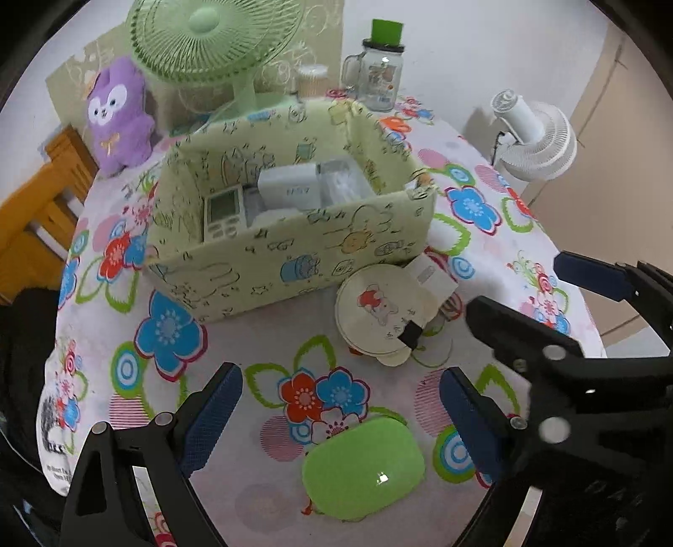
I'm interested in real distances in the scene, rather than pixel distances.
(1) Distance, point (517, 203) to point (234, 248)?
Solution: roughly 39.6 centimetres
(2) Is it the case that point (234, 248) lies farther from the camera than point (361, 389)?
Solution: nope
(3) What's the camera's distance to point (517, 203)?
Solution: roughly 31.2 centimetres
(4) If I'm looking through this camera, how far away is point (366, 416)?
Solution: roughly 18.7 centimetres
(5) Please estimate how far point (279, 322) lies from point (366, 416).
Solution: roughly 10.6 centimetres
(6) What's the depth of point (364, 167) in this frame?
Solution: roughly 23.5 centimetres
